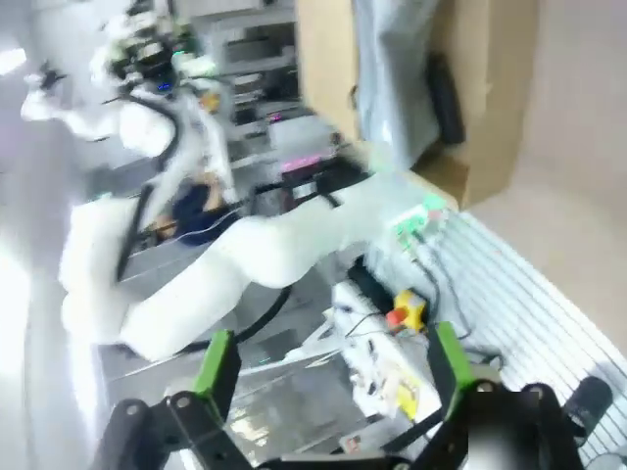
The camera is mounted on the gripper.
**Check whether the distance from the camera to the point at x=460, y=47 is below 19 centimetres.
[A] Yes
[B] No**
[B]

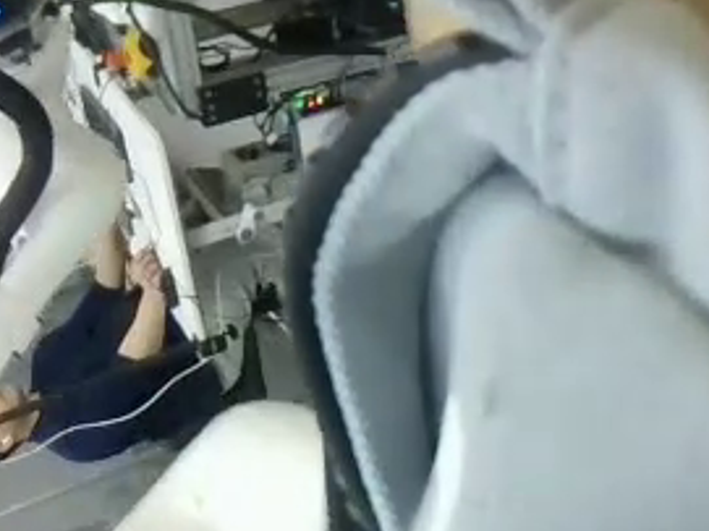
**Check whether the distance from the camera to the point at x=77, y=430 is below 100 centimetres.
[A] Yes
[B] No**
[B]

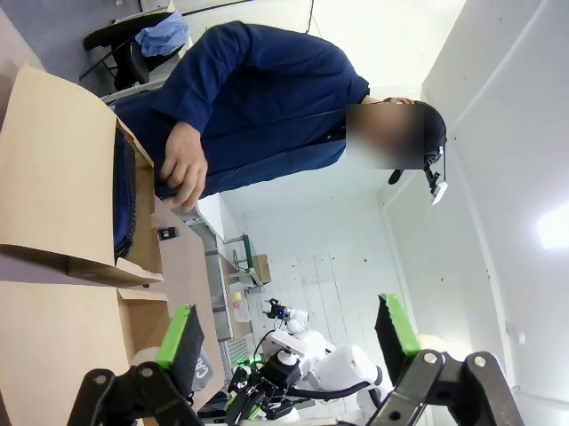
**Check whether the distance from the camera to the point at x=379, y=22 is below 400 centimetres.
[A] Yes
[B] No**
[A]

